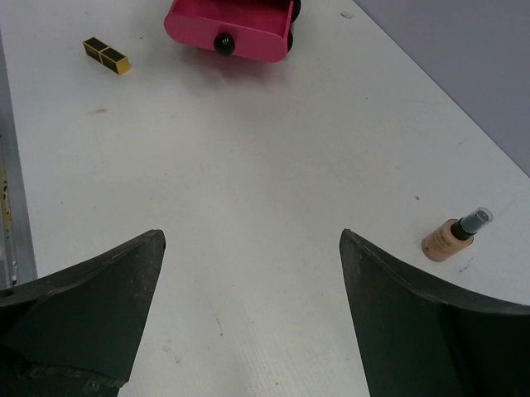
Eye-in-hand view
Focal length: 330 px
Q: Give your best guess for how wide the bottle is. Use mm. Leave out the unit.
A: 36
Q: Could you tell me how long the bottle is in the real world? Use mm. Leave out the unit.
A: 94
Q: Can you tell how far the bottle is from the camera? Use mm. Leave out the unit.
A: 379
